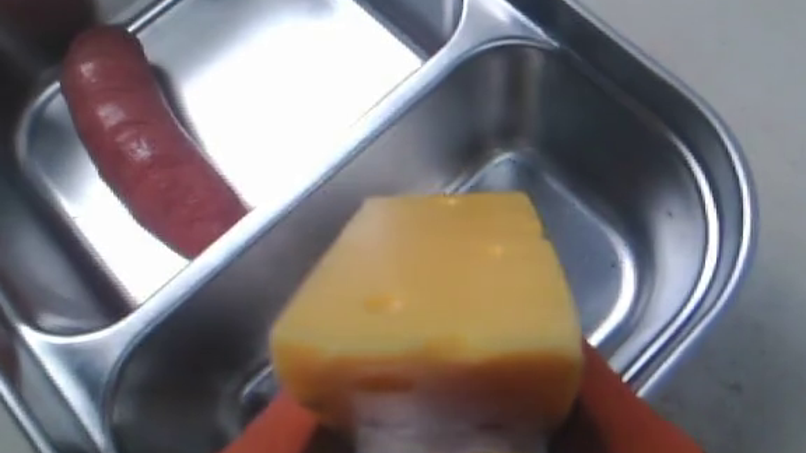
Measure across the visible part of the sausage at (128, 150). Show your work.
Actual size ≈ 2.7 cm
Edge pixels: (99, 170), (176, 120)
Apparent size = √((176 − 99)² + (170 − 120)²) = 92 px
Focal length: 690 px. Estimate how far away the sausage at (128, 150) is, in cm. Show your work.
Depth = focal length × actual size ÷ apparent size = 690 × 2.7 ÷ 92 = 20.3 cm
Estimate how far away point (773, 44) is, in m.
0.223
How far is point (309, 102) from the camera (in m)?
0.231
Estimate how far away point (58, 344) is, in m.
0.161
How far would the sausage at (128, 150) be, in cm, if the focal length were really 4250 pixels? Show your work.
Depth = focal length × actual size ÷ apparent size = 4250 × 2.7 ÷ 92 = 124.7 cm
